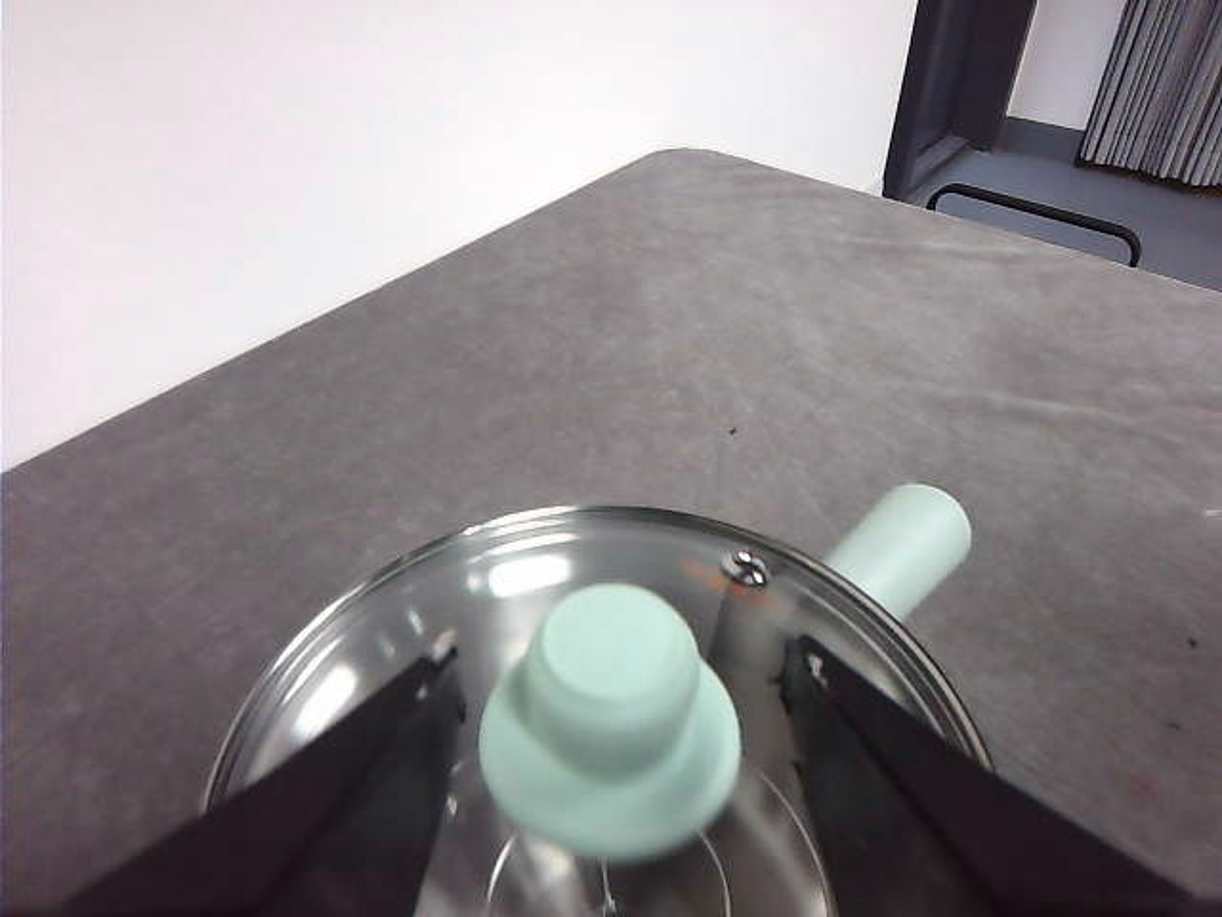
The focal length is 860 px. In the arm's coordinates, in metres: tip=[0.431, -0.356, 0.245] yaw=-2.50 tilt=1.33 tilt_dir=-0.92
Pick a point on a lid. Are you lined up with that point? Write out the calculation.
Lid: pixel (608, 717)
Where the gripper would land if it went straight down: (641, 854)
Gap right in the picture ≈ -0.005 m
Gap up in the picture ≈ 0.012 m
Picture right, in the arm's axes = (cos(yaw), sin(yaw)) = (cos(-2.50), sin(-2.50)) = (-0.801, -0.598)
Picture up, in the arm's axes = (-sin(yaw), cos(yaw)) = (0.598, -0.801)
Move = gap right × picture right + gap up × picture up = -0.005 × (-0.801, -0.598) + 0.012 × (0.598, -0.801) = (0.011, -0.007) m
Goal = tip + move = (0.431, -0.356) + (0.011, -0.007) = (0.442, -0.363) m
Length of the move = √(0.011² + (-0.007)²) = 0.013 m
Lined up (within 0.02 m)? 0.013 < 0.02, so yes
